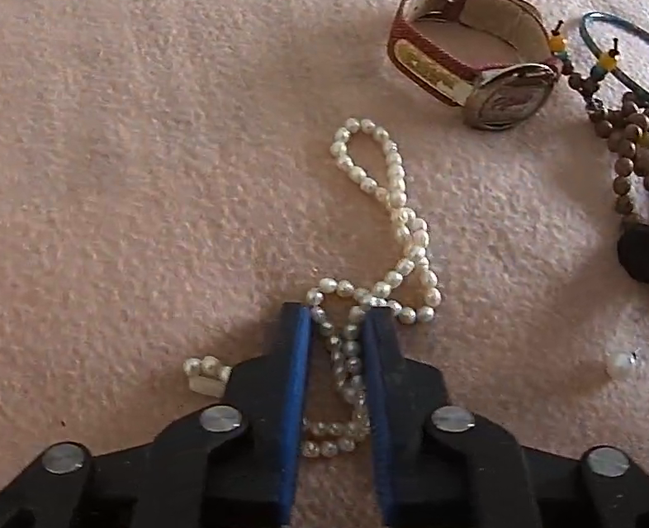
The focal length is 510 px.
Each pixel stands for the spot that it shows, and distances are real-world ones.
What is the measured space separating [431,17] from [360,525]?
165mm

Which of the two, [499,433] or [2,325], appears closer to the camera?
[499,433]

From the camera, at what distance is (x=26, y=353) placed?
4.26 inches

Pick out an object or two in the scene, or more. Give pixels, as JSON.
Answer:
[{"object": "pearl necklace", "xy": [388, 199]}]

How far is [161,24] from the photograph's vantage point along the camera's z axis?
0.500 feet

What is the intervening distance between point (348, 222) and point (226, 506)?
0.271ft

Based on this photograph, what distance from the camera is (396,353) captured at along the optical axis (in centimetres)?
10.2

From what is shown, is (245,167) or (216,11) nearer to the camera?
(245,167)

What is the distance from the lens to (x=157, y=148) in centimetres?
13.4

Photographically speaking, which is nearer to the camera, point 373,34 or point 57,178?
point 57,178

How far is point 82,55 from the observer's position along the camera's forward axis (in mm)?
143

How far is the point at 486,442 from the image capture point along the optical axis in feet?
0.24

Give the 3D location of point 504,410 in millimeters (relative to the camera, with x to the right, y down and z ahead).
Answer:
(45, 38, 119)

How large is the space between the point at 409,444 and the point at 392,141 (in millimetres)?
93

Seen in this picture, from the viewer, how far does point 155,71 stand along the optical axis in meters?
0.14

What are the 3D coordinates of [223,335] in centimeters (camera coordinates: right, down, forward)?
(-2.4, 1.7, 11.8)

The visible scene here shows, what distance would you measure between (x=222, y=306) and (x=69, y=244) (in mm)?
44

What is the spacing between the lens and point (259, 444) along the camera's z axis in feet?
0.26
